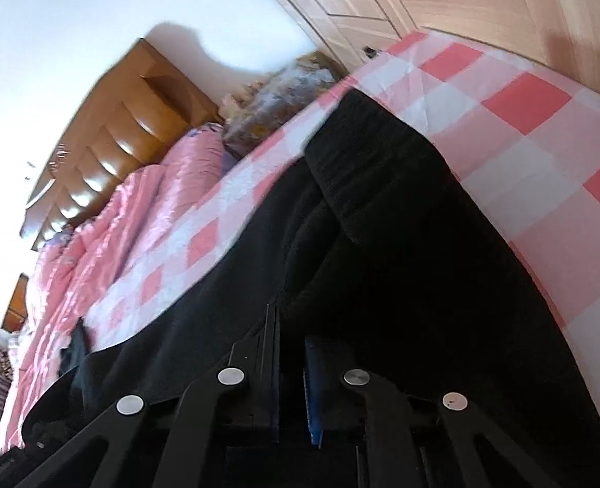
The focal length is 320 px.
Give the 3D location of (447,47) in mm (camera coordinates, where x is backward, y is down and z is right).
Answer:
(-261, -202, 157)

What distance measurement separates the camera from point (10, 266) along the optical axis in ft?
6.436

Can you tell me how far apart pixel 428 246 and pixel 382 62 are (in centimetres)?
27.8

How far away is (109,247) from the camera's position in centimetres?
99.1

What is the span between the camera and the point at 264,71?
1.422 meters

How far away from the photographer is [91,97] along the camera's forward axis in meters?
1.255

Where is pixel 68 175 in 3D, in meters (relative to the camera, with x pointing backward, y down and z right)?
(-1.476, -0.393, -1.346)

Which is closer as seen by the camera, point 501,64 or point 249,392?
point 249,392

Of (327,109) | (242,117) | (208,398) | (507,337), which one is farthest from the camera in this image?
(242,117)

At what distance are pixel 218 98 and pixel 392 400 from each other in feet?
5.454

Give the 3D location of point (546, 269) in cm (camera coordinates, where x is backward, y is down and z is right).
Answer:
(-12.1, 1.3, 12.0)

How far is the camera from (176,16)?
1.153m

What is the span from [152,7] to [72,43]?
491mm

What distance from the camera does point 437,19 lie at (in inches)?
10.93

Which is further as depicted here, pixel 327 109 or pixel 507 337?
pixel 327 109

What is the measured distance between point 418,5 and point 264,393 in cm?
41.4

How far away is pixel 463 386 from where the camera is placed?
0.107 metres

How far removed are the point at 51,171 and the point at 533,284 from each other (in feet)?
7.009

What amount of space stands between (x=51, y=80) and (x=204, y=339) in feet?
6.190

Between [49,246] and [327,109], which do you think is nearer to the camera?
[327,109]

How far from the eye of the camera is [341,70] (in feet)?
3.799

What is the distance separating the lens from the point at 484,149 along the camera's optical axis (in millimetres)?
180

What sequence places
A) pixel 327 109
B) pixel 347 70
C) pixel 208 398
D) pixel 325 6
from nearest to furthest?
pixel 208 398 → pixel 327 109 → pixel 325 6 → pixel 347 70
